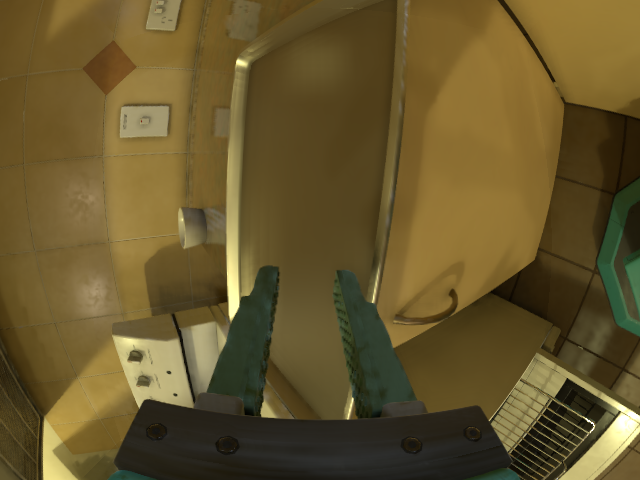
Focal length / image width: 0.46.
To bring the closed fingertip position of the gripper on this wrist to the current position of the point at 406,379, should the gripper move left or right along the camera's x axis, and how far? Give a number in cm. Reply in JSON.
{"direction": "right", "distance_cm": 3.4}

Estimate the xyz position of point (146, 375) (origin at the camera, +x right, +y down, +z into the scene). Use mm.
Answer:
(-406, 317, 556)

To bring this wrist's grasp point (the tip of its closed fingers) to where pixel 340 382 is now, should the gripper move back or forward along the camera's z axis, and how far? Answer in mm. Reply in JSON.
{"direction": "forward", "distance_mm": 62}

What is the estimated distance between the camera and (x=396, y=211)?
0.821ft

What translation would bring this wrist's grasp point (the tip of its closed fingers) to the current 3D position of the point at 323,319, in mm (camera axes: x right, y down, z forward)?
(11, 42, 73)

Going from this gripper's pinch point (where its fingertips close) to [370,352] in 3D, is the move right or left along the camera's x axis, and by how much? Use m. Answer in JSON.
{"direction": "right", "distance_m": 0.025}

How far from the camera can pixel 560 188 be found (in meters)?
0.702

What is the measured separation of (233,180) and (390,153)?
10.33 inches

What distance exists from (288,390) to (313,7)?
1.227 feet

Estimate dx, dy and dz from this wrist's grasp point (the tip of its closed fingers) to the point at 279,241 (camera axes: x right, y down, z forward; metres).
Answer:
(-0.032, -0.022, 0.122)

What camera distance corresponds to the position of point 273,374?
32.8 cm

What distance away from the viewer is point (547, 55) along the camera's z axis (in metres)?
0.365

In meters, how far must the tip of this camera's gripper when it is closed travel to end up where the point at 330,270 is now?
0.059

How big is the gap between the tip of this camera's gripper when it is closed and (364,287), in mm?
47

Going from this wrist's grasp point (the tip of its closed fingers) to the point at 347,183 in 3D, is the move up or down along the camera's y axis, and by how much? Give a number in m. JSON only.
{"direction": "up", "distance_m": 0.062}

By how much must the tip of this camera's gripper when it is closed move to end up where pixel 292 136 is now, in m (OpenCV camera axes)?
(-0.017, -0.115, 0.083)

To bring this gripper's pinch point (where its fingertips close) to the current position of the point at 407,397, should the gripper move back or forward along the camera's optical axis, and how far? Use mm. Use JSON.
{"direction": "back", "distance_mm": 92}

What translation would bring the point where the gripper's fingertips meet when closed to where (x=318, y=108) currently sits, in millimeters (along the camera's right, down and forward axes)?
(6, -126, 48)

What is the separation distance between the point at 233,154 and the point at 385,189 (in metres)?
0.258

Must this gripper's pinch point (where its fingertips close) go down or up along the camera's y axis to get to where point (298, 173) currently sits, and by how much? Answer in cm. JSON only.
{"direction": "up", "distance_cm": 8.0}
